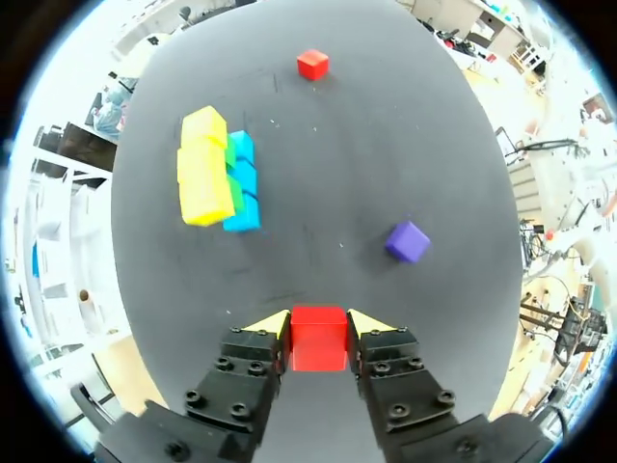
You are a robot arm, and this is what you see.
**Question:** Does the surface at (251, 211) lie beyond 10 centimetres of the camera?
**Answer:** yes

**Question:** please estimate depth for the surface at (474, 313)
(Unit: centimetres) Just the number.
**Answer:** 20

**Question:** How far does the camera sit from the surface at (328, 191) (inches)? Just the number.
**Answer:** 8

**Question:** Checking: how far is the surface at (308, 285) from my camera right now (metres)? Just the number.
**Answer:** 0.21

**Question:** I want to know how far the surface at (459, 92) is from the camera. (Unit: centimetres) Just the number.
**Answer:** 21

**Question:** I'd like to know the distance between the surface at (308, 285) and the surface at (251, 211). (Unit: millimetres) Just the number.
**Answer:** 96

